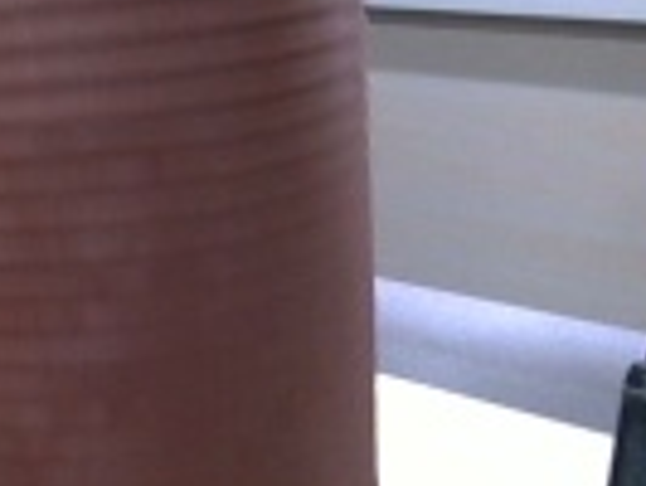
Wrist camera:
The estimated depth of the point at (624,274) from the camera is 1.63 metres.
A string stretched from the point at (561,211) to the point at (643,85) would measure 0.21 metres.
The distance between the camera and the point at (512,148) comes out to 1.66 metres.
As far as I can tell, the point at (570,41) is 1.58 metres from the camera.
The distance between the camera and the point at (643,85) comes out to 1.55 metres.
